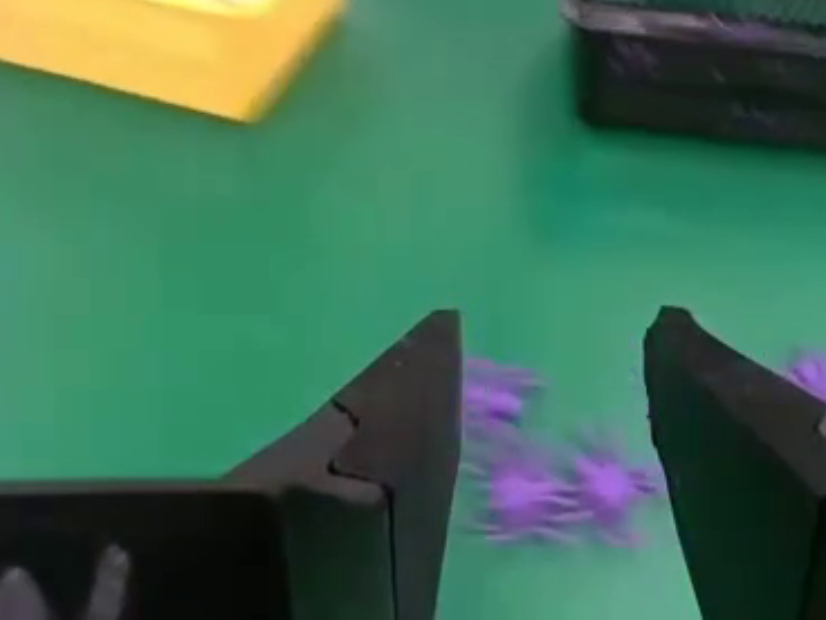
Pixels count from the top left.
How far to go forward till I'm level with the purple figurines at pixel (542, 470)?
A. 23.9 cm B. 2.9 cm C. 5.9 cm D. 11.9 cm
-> C
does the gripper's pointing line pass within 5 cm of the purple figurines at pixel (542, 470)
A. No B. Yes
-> A
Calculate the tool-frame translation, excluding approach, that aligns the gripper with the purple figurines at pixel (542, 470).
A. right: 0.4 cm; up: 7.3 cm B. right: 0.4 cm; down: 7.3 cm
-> B
